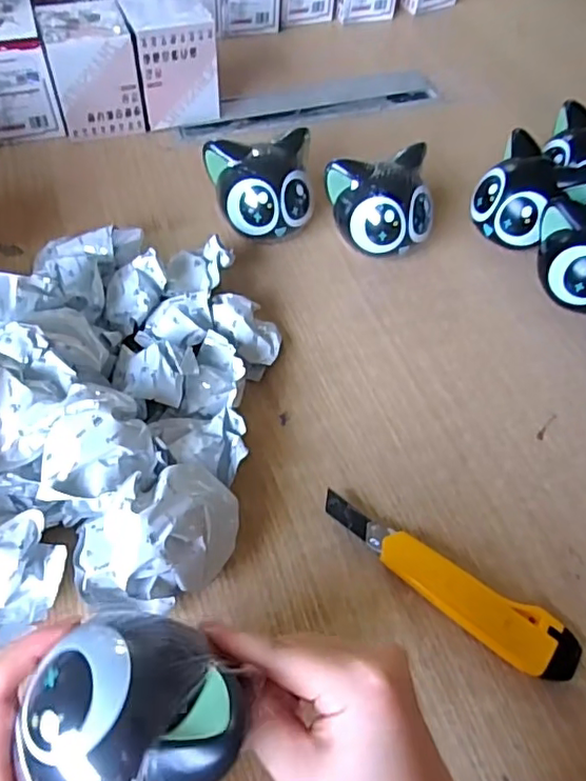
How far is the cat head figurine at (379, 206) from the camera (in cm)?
58.3
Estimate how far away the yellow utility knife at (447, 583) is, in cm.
41.1
